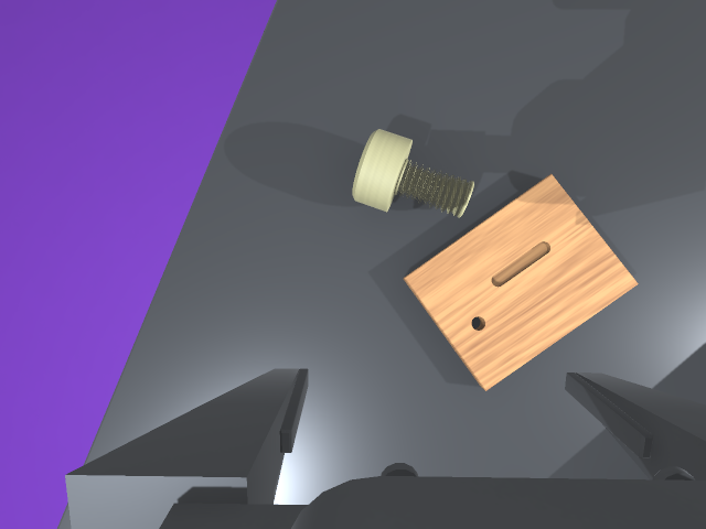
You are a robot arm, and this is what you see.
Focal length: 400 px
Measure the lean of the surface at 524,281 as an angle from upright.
90 degrees.
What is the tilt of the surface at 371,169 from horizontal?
19 degrees.
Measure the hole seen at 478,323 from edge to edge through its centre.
0.7 cm.
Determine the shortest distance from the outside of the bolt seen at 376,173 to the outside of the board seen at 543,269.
1.0 cm.
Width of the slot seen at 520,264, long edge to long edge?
0.7 cm.
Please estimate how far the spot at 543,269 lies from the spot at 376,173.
9.9 cm.
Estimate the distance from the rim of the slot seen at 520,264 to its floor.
0.4 cm.
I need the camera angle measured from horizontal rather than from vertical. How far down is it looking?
84 degrees.
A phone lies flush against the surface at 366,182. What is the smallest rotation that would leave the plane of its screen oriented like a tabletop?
40 degrees.
